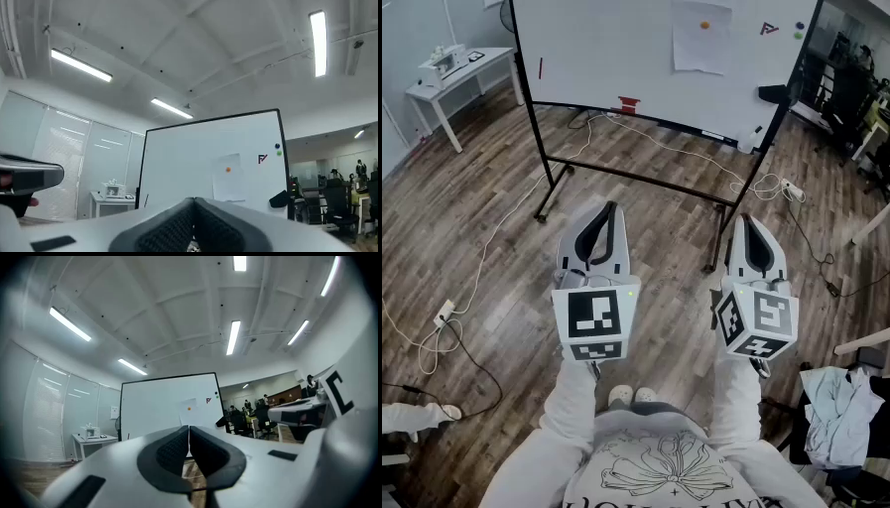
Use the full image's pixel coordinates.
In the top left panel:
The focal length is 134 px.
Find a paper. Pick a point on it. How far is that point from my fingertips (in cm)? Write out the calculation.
Where the fingertips would meet: at (185, 193), depth ≈ 10.7 cm
Paper: at (228, 178), depth ≈ 87.9 cm
Forward = object depth − fingertip depth = 87.9 − 10.7 = 77.2 cm
Right of the fingertips ≈ 24.5 cm
Down from the fingertips ≈ 27.4 cm
Distance = √(forward² + right² + down²) = √(77.2² + 24.5² + 27.4²) = 85.5 cm
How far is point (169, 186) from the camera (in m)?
1.076
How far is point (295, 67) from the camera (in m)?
2.822
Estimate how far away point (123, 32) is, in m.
2.308
